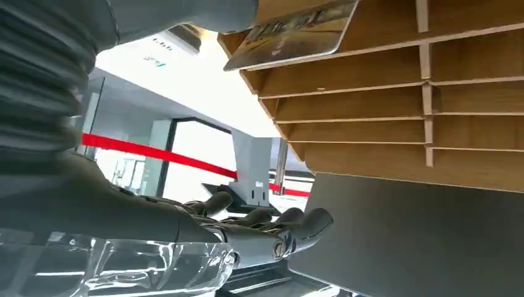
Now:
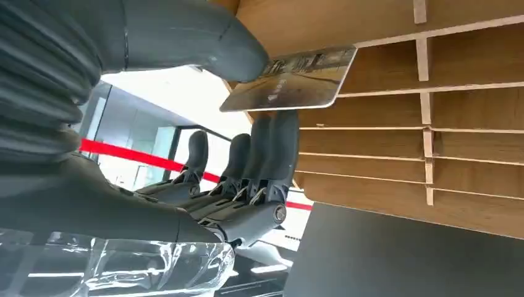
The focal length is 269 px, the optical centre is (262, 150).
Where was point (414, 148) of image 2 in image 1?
[413, 107]
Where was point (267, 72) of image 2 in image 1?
[268, 32]
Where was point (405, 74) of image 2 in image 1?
[404, 27]
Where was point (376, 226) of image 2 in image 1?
[376, 195]
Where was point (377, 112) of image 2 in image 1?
[376, 72]
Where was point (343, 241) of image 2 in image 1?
[345, 212]
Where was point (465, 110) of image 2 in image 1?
[464, 62]
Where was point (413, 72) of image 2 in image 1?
[412, 24]
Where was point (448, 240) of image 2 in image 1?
[447, 204]
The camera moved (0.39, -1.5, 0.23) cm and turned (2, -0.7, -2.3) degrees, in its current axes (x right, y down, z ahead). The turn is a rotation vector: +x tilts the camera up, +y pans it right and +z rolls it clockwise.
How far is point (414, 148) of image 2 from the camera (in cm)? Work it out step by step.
Match in image 1: (413, 107)
Lens distortion: small
With the camera's turn undone = (413, 107) rotated by (-2, 0.7, 2.3) degrees = (418, 122)
Parallax in y = 122 - 148 = -26 px
Pixels from centre = 122 - 150 = -28 px
Depth = (focal length * move down - pixels from centre * move ahead) / parallax = (269 * (-1.5) - (-28) * 0.23) / (-26) = (-403.5 - (-6.44)) / (-26) = -397.06 / (-26) = 15.3 cm
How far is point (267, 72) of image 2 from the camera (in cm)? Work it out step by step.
Match in image 1: (268, 32)
Lens distortion: small
With the camera's turn undone = (268, 32) rotated by (-2, 0.7, 2.3) degrees = (276, 43)
Parallax in y = 43 - 72 = -29 px
Pixels from centre = 43 - 150 = -107 px
Depth = (focal length * move down - pixels from centre * move ahead) / parallax = (269 * (-1.5) - (-107) * 0.23) / (-29) = (-403.5 - (-24.61)) / (-29) = -378.89 / (-29) = 13.1 cm
